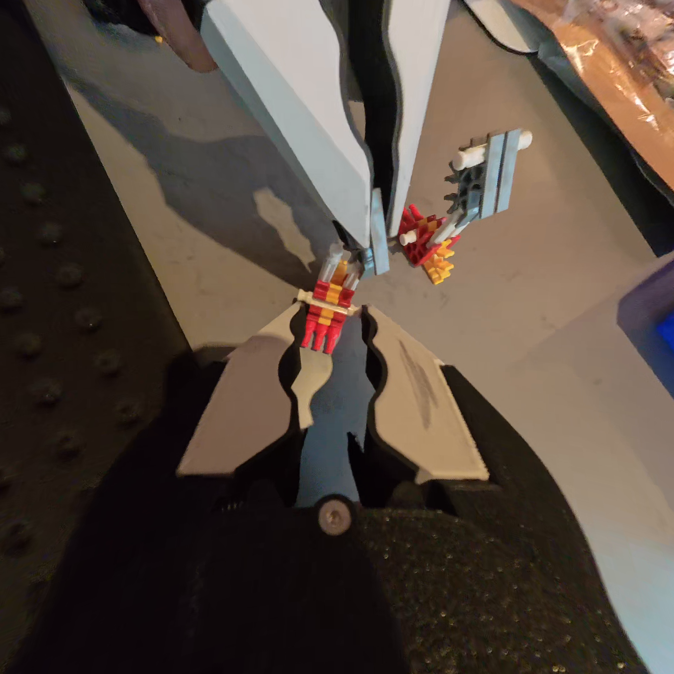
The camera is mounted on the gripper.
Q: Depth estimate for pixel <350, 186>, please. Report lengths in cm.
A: The depth is 8.0 cm.
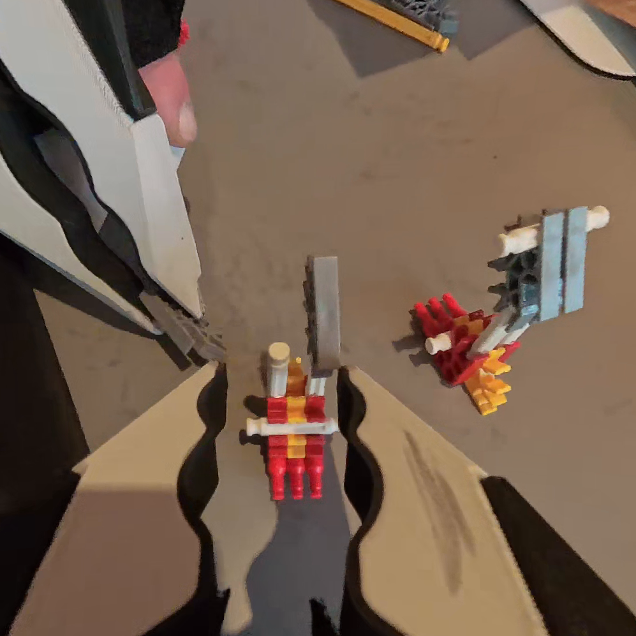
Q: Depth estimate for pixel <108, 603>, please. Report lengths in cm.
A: The depth is 6.2 cm.
